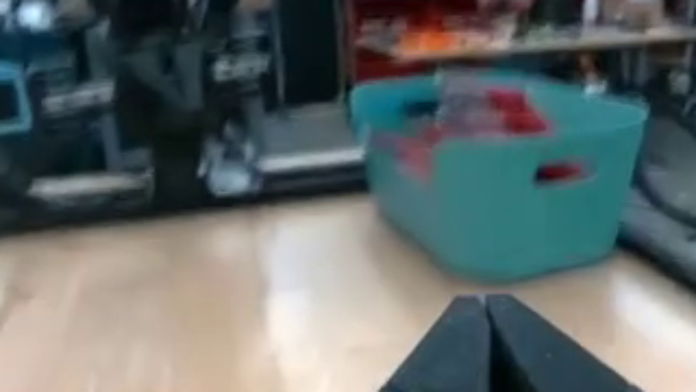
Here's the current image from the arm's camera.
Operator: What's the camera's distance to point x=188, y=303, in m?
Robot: 0.548
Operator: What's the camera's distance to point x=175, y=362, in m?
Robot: 0.467
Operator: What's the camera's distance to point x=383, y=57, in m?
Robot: 3.410
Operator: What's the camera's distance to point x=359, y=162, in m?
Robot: 0.816
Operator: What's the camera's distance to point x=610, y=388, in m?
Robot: 0.071
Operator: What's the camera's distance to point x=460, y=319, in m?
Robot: 0.094
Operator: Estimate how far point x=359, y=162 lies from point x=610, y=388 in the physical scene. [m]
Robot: 0.748
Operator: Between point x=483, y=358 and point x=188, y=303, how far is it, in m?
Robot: 0.492
